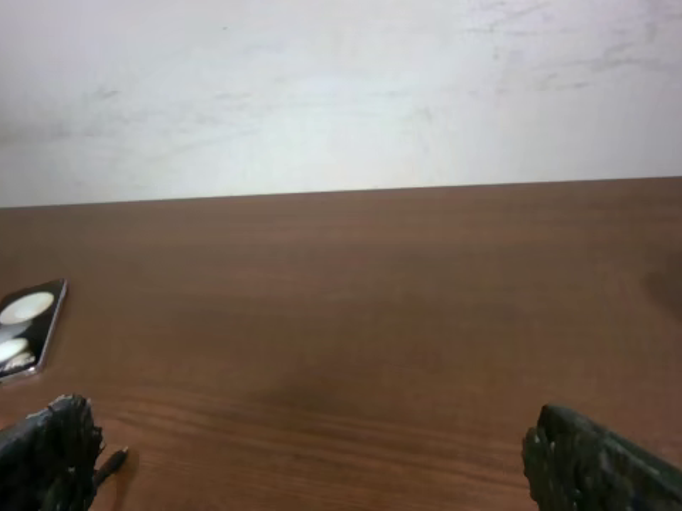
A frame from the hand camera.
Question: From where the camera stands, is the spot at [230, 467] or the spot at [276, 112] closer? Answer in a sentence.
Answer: Looking at the spot at [230, 467] and the spot at [276, 112], the camera sits closer to the spot at [230, 467].

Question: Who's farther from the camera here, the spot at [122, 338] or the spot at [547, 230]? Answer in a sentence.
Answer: Of the spot at [122, 338] and the spot at [547, 230], the more remote from the camera is the spot at [547, 230].

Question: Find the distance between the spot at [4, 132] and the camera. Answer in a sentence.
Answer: From where the picture was taken, the spot at [4, 132] is about 73.4 cm away.

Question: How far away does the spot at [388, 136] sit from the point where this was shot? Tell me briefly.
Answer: The spot at [388, 136] is at a depth of 60.0 cm.

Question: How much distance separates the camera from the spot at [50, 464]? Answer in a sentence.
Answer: From the lens, the spot at [50, 464] is about 7.7 cm away.

